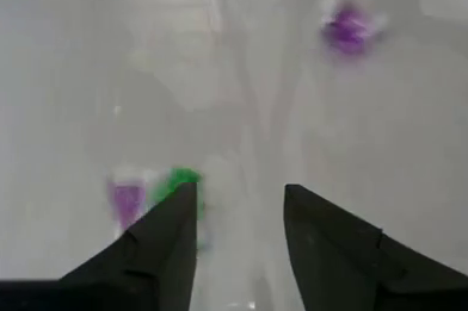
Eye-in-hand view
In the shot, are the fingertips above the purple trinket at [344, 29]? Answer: no
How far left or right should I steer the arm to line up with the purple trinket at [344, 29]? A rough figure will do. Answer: right: 7 centimeters
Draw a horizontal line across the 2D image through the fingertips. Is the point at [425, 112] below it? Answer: no
